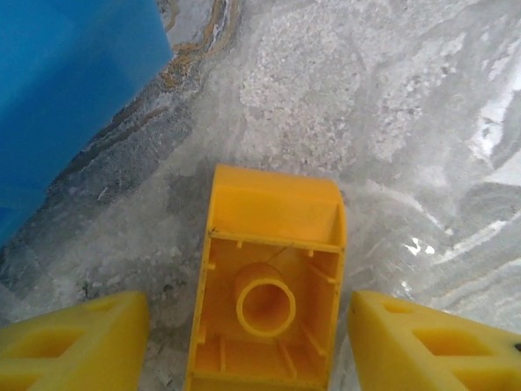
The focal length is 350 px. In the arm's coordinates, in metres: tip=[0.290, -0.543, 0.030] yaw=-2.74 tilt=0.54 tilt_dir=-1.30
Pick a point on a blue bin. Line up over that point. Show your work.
Blue bin: pixel (36, 83)
Going straight down, the gripper lands at: (248, 310)
Offset right in the image ≈ -0.031 m
Offset up in the image ≈ 0.042 m
Image right, in the arm's axes = (cos(yaw), sin(yaw)) = (cos(-2.74), sin(-2.74)) = (-0.920, -0.391)
Image up, in the arm's axes = (-sin(yaw), cos(yaw)) = (0.391, -0.920)
Move = offset right × image right + offset up × image up = -0.031 × (-0.920, -0.391) + 0.042 × (0.391, -0.920) = (0.045, -0.027) m
Goal = tip + move = (0.290, -0.543) + (0.045, -0.027) = (0.335, -0.570) m
Distance to move = √(0.045² + (-0.027)²) = 0.052 m
Already lined up (within 0.02 m)? 0.052 ≥ 0.02, so no
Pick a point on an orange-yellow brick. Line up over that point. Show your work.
Orange-yellow brick: pixel (264, 295)
Going straight down, the gripper lands at: (248, 310)
Offset right in the image ≈ 0.004 m
Offset up in the image ≈ 0.006 m
Image right, in the arm's axes = (cos(yaw), sin(yaw)) = (cos(-2.74), sin(-2.74)) = (-0.920, -0.391)
Image up, in the arm's axes = (-sin(yaw), cos(yaw)) = (0.391, -0.920)
Move = offset right × image right + offset up × image up = 0.004 × (-0.920, -0.391) + 0.006 × (0.391, -0.920) = (-0.001, -0.007) m
Goal = tip + move = (0.290, -0.543) + (-0.001, -0.007) = (0.289, -0.550) m
Distance to move = √((-0.001)² + (-0.007)²) = 0.007 m
Already lined up (within 0.02 m)? 0.007 < 0.02, so yes
